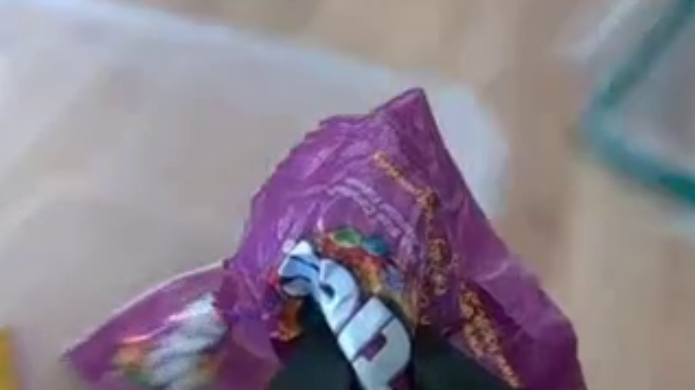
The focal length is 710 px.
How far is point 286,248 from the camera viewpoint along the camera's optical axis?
0.332ft

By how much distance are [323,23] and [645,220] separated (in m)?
0.162

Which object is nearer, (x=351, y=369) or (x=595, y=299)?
(x=351, y=369)

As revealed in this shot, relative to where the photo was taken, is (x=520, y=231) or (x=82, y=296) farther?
(x=520, y=231)

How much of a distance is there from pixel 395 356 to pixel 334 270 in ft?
0.046

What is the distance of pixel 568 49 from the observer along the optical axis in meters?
0.331

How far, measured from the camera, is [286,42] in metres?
0.317

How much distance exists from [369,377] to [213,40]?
251mm

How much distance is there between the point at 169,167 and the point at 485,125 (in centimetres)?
12.6

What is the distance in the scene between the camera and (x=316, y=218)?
10.2 centimetres

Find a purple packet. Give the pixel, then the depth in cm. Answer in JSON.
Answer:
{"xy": [397, 281], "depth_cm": 9.6}

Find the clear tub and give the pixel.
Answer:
(145, 95)

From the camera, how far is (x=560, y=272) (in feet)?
0.797

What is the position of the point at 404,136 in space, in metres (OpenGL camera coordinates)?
(0.009, 0.009, -0.117)

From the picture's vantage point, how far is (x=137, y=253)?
0.232 m

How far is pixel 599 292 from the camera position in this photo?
23.9 centimetres

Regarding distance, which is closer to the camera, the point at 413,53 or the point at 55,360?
the point at 55,360

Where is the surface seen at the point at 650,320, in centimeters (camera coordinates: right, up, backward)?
(9.7, -4.1, -23.3)

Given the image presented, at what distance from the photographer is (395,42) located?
0.324m
